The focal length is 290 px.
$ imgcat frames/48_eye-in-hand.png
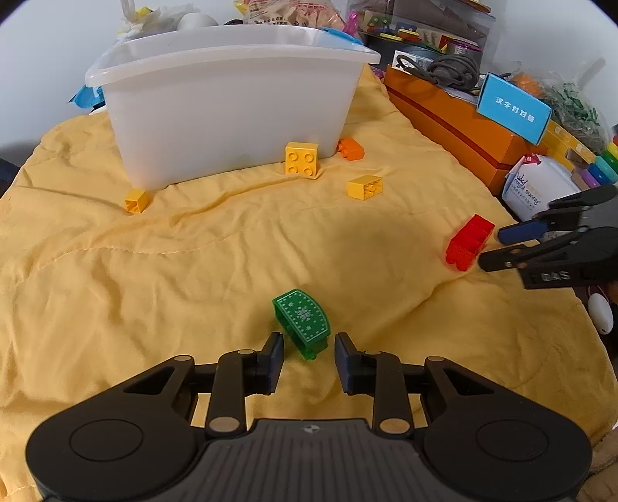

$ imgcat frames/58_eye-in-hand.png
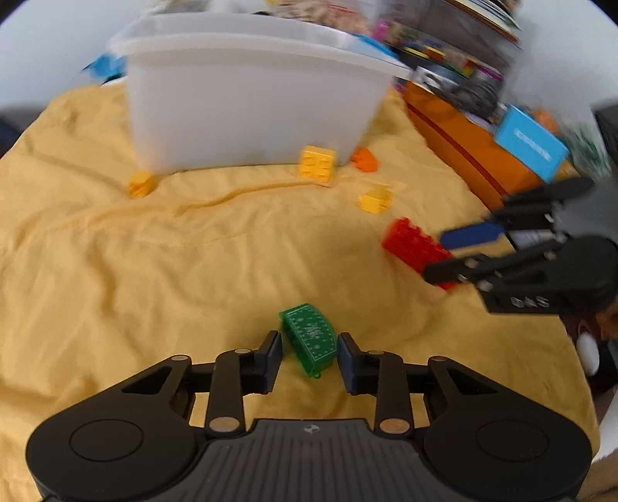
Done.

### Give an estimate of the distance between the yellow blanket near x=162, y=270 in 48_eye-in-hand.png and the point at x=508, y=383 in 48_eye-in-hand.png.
260 mm

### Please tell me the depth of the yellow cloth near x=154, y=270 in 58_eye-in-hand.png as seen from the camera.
170 mm

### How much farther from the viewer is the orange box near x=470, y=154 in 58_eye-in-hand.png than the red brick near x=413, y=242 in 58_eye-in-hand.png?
139 mm

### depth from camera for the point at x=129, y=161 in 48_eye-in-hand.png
215 mm

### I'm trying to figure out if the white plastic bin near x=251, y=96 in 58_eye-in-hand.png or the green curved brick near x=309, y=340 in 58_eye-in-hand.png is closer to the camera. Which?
the green curved brick

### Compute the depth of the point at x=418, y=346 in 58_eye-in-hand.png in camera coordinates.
185 mm

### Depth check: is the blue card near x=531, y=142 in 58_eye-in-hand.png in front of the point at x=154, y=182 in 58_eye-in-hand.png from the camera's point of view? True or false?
false

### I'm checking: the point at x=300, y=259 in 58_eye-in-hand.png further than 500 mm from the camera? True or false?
false

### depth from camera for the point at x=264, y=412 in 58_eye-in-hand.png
139 mm

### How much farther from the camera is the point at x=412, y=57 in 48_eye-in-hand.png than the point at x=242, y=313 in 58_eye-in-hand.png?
187 mm

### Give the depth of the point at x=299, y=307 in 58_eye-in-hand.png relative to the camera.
161 mm

